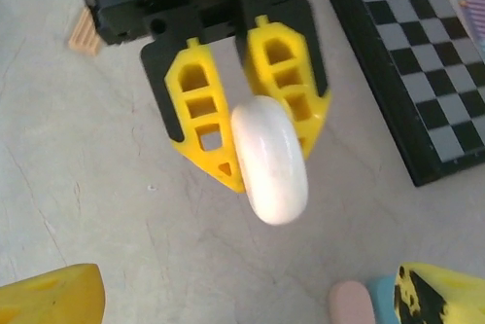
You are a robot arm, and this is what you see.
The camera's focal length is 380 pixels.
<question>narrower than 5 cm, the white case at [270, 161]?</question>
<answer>yes</answer>
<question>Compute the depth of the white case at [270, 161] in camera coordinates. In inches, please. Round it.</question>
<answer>5 in</answer>
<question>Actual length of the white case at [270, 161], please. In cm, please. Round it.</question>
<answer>5 cm</answer>
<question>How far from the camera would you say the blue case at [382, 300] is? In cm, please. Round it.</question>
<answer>40 cm</answer>
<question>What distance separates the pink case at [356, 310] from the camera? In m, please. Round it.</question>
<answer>0.38 m</answer>
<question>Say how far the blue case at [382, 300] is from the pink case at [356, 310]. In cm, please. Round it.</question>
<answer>3 cm</answer>
